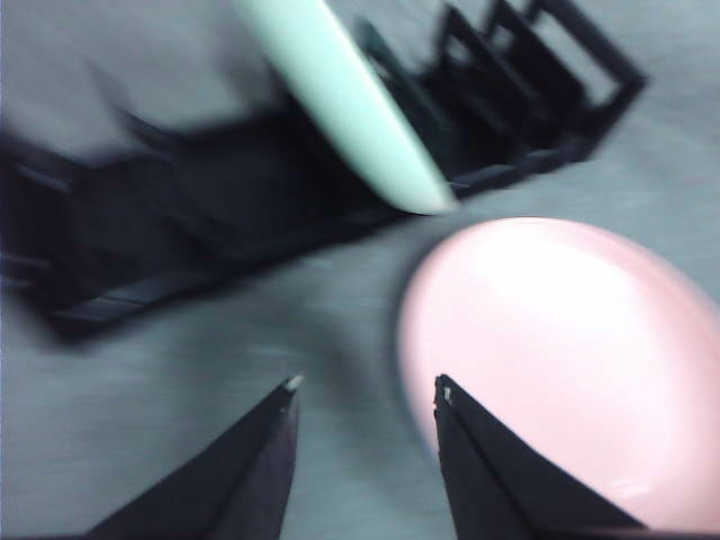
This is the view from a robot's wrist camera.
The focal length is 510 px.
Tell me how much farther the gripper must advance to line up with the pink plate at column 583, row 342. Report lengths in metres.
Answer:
0.18 m
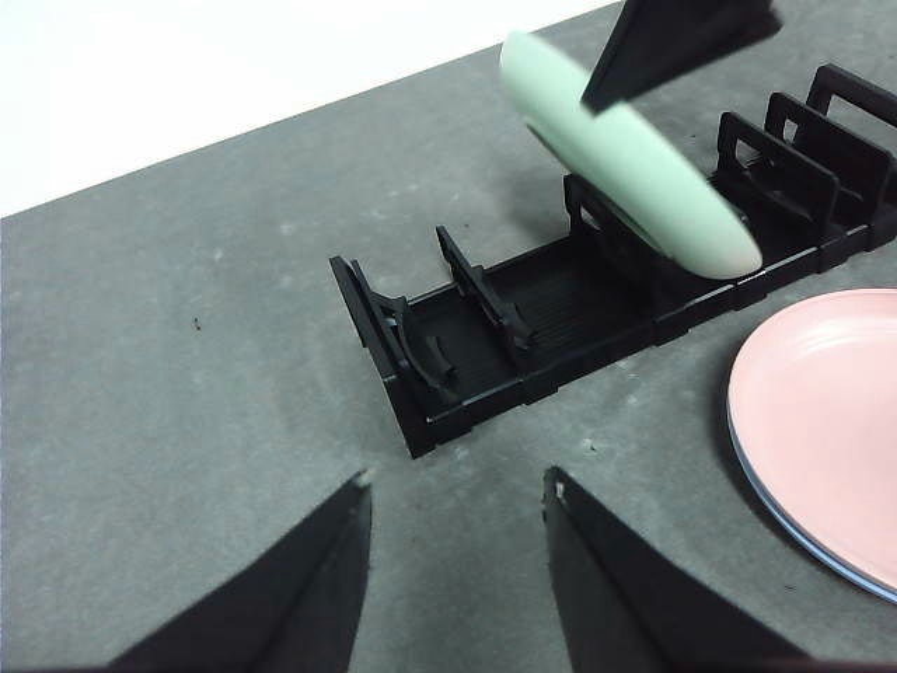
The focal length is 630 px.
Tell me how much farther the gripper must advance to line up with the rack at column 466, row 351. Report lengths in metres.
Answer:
0.30 m
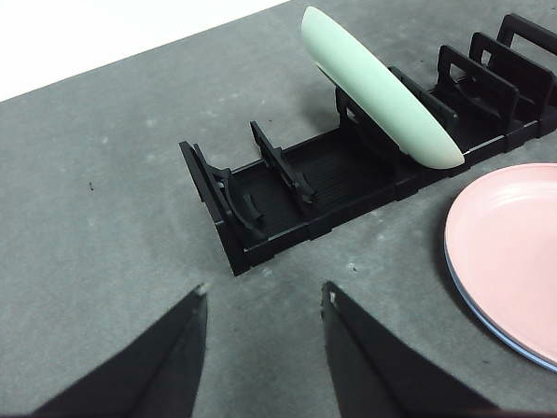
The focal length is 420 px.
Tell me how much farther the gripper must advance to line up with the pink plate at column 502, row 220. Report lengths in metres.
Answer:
0.25 m
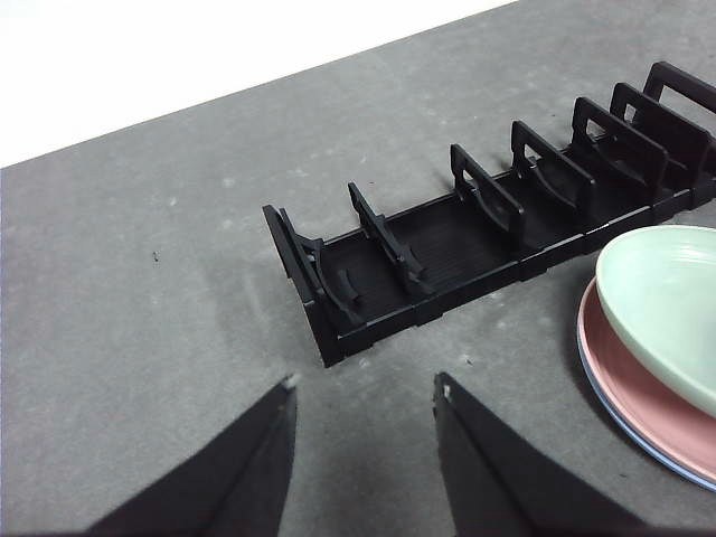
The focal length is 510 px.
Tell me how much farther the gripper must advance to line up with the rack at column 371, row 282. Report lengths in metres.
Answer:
0.30 m
